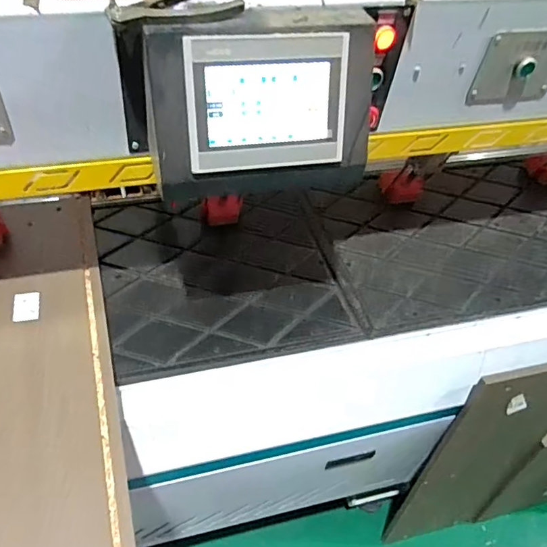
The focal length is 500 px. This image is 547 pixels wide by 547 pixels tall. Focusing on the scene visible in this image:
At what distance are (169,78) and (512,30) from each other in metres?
0.508

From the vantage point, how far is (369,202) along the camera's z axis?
1.204 m

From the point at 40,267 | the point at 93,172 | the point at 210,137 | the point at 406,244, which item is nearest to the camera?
the point at 210,137

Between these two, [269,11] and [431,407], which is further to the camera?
[431,407]

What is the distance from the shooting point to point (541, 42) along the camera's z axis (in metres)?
0.819

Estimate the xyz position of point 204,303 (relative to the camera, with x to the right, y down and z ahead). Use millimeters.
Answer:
(-130, 59, 917)

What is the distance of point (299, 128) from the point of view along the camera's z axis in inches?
26.08

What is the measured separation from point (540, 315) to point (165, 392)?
0.772m

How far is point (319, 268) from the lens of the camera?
101.3cm

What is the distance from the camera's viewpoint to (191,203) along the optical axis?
106.5 centimetres

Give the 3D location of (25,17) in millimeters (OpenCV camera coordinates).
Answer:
(-278, -282, 571)

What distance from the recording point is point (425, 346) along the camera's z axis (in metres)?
1.002

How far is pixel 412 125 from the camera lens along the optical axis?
84.6cm

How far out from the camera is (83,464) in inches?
25.57

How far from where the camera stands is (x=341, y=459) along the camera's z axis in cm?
107.1

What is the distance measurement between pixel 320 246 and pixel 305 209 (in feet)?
0.378

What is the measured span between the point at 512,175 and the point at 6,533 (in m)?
1.276

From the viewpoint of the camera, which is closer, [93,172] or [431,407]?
[93,172]

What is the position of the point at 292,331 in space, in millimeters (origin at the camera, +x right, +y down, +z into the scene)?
(30, 106, 884)

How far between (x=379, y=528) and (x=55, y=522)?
3.759ft

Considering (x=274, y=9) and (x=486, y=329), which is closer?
(x=274, y=9)

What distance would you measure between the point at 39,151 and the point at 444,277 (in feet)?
2.448

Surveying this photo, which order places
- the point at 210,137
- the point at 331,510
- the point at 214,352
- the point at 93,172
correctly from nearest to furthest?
the point at 210,137 → the point at 93,172 → the point at 214,352 → the point at 331,510
